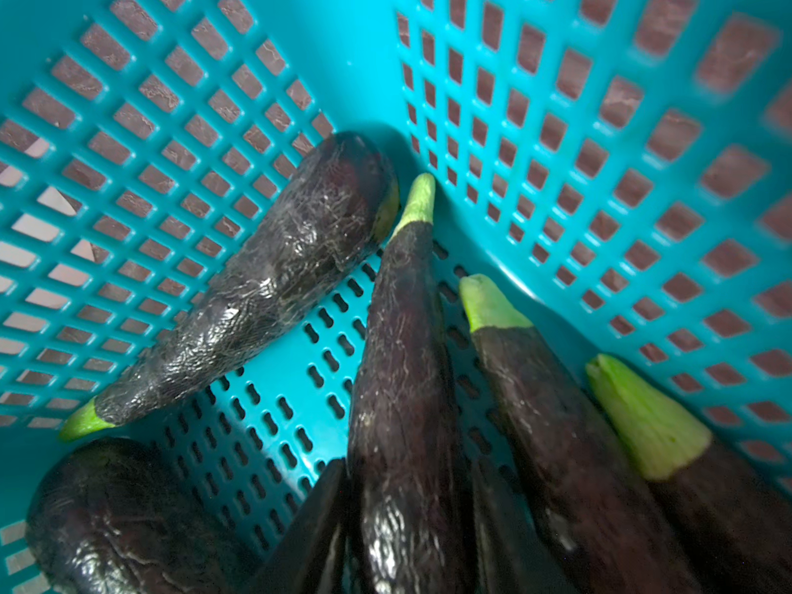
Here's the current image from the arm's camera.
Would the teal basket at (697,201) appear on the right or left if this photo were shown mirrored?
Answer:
left
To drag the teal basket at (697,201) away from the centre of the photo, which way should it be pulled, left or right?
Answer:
right
